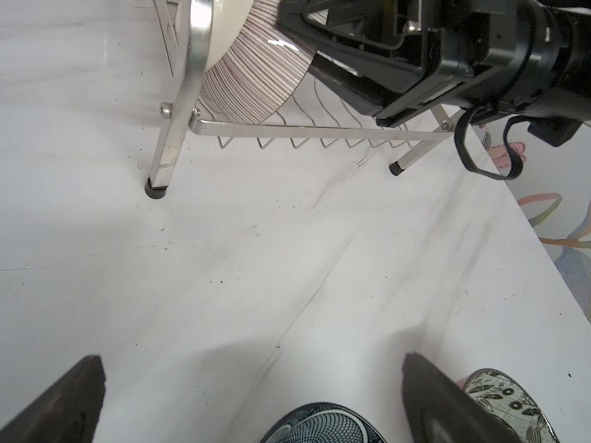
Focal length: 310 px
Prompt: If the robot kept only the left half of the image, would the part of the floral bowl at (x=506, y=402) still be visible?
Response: No.

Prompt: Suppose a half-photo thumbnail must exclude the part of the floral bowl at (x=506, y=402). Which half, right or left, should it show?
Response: Left.

